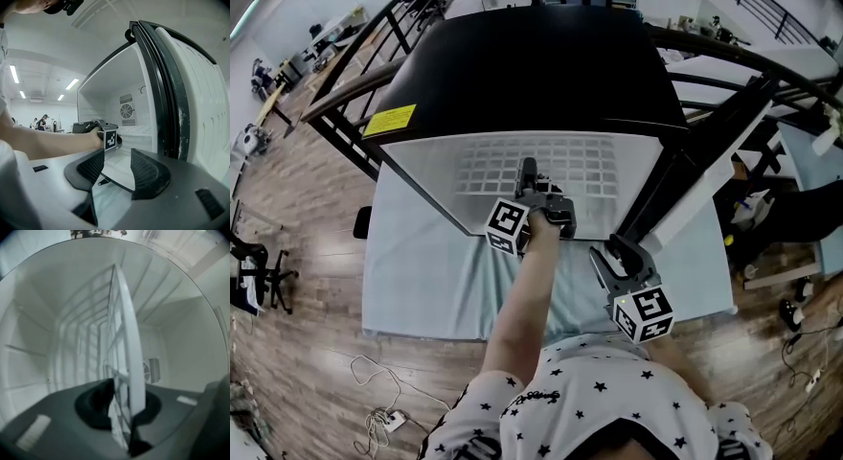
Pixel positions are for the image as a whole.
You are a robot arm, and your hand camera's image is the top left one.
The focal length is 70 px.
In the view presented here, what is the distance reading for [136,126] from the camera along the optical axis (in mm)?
341

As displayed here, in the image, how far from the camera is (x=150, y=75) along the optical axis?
0.08 metres

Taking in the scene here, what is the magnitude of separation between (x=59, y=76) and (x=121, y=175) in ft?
12.04

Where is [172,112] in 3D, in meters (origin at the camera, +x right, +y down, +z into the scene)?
(0.062, -0.002, 0.060)

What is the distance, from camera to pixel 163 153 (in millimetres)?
66

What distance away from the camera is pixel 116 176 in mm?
199

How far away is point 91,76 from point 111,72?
0.288 feet

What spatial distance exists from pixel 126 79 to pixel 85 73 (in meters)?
1.61

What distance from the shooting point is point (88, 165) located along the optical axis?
6.2 cm

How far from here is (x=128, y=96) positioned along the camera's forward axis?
1.204 ft

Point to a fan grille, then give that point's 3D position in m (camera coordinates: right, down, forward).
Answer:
(126,110), at (0.066, -0.024, 0.374)

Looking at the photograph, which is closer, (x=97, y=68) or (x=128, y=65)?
(x=128, y=65)

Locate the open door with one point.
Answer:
[189,99]

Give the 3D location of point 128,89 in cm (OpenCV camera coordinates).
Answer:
(7.3, -14.3, 35.7)

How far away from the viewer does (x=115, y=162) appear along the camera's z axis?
11.09 inches

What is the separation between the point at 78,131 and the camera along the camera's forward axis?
0.20 meters

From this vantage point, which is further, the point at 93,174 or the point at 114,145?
the point at 114,145

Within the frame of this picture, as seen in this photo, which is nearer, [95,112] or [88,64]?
[95,112]

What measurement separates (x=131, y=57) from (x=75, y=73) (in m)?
3.33
